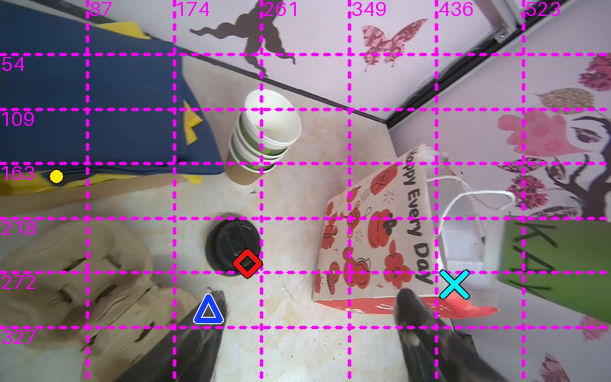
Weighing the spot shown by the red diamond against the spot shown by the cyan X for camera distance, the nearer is the spot shown by the cyan X.
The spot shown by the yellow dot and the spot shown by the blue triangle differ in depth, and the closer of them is the spot shown by the blue triangle.
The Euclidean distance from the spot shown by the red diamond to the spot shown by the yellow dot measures 9.7 in.
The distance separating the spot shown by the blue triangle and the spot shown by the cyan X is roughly 12.8 in.
